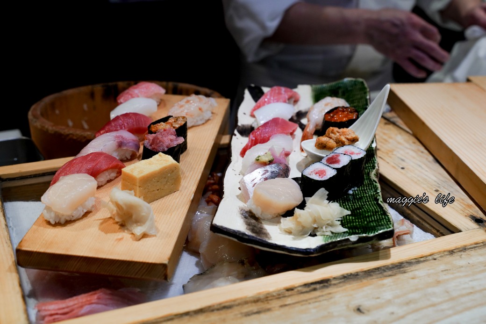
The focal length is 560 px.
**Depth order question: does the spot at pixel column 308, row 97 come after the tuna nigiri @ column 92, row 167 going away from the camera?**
yep

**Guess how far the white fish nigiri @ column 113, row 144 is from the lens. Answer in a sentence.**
From where the picture was taken, the white fish nigiri @ column 113, row 144 is about 580 millimeters away.

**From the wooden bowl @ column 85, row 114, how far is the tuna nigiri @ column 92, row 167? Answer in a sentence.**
Measured point to point, the wooden bowl @ column 85, row 114 and the tuna nigiri @ column 92, row 167 are 257 millimeters apart.

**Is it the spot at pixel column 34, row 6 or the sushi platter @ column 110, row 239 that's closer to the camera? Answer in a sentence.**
Out of the spot at pixel column 34, row 6 and the sushi platter @ column 110, row 239, closest to the camera is the sushi platter @ column 110, row 239.

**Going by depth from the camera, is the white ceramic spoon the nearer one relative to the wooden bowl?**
yep

